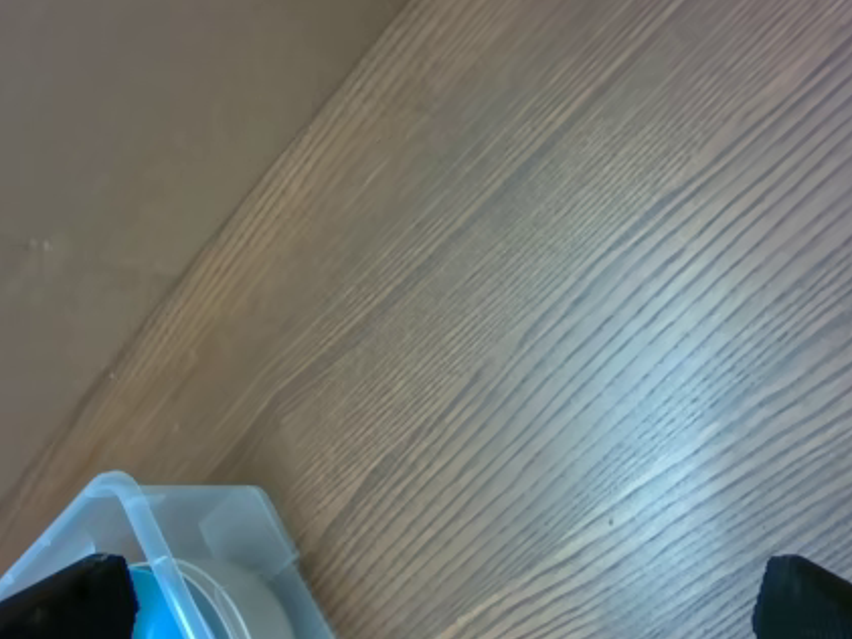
Project the fingertip-to-container at (205, 534) vector onto the approach axis: how long is it?
A. 0.214 meters B. 0.309 meters
B
With respect to the gripper, is the container at (205, 534) located on the left or on the right?
A. left B. right
A
